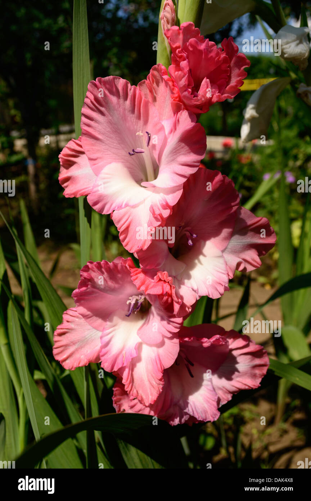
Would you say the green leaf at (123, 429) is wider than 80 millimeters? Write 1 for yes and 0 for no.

0

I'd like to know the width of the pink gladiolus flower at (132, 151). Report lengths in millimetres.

118

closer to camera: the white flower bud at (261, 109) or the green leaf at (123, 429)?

green leaf

